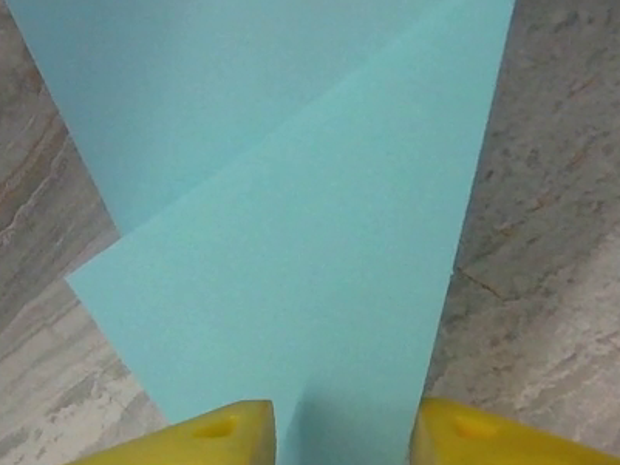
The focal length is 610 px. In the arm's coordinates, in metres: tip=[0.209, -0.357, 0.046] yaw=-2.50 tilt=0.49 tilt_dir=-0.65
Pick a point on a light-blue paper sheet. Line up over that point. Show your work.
Light-blue paper sheet: pixel (263, 17)
Where the gripper would land: (351, 404)
Gap right in the picture ≈ -0.018 m
Gap up in the picture ≈ 0.072 m
Picture right, in the arm's axes = (cos(yaw), sin(yaw)) = (cos(-2.50), sin(-2.50)) = (-0.801, -0.598)
Picture up, in the arm's axes = (-sin(yaw), cos(yaw)) = (0.598, -0.801)
Move = gap right × picture right + gap up × picture up = -0.018 × (-0.801, -0.598) + 0.072 × (0.598, -0.801) = (0.057, -0.047) m
Goal = tip + move = (0.209, -0.357) + (0.057, -0.047) = (0.266, -0.404) m
Distance to move = √(0.057² + (-0.047)²) = 0.074 m
Lined up already (within 0.02 m)? 0.074 ≥ 0.02, so no
